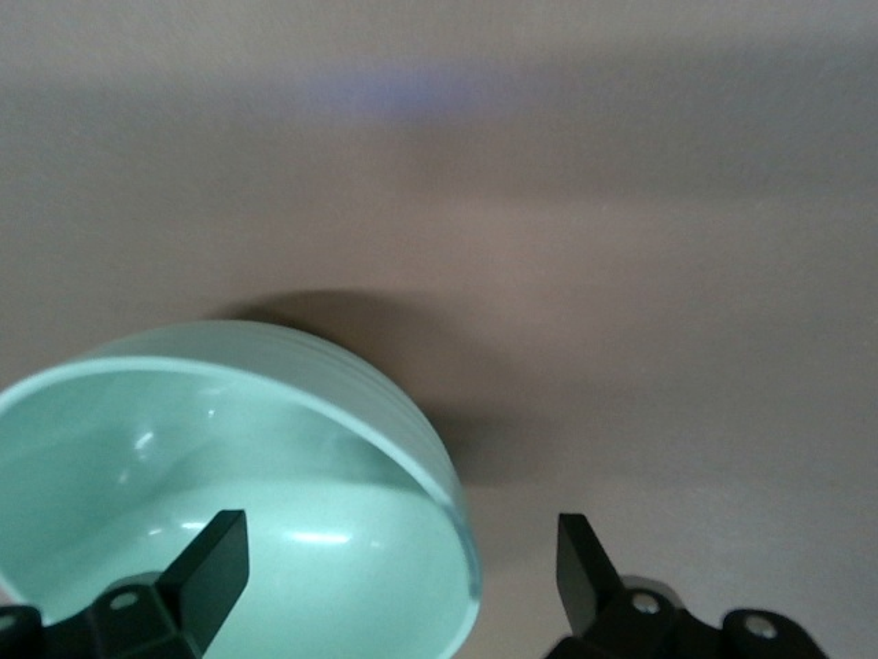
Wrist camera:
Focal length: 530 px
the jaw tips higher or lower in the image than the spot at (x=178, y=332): lower
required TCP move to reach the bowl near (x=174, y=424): left: 7.7 centimeters; up: 2.7 centimeters; forward: 1.5 centimeters
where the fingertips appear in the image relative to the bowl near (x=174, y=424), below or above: below
